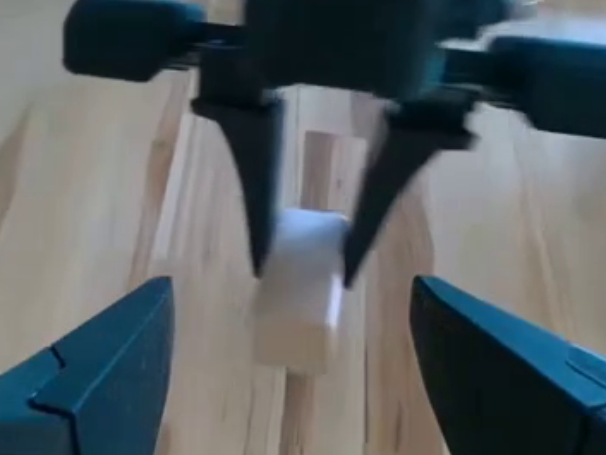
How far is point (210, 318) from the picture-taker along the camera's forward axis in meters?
0.32

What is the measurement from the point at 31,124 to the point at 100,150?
0.171 feet

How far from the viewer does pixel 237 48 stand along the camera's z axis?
18.7cm

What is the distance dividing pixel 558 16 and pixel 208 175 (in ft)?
1.16

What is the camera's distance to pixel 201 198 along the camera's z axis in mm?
359

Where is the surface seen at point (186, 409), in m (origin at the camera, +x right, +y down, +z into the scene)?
(-0.063, 0.097, 0.297)

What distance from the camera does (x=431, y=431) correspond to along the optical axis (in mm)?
319

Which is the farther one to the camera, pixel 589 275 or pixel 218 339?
pixel 589 275

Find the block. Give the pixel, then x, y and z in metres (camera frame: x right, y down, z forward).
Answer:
(299,297), at (-0.002, 0.027, 0.217)

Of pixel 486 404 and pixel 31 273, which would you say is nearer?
pixel 486 404

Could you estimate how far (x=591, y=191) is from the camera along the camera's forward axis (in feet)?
1.38

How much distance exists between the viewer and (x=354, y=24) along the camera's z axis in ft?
0.47

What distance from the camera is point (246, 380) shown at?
0.31 m

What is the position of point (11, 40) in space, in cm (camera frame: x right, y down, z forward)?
(-21.9, -14.1, 39.2)

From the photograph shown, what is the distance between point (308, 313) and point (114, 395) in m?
0.15

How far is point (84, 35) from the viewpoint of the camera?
0.19 meters

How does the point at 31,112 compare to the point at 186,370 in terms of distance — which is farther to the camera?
the point at 31,112

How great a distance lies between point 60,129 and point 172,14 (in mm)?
210
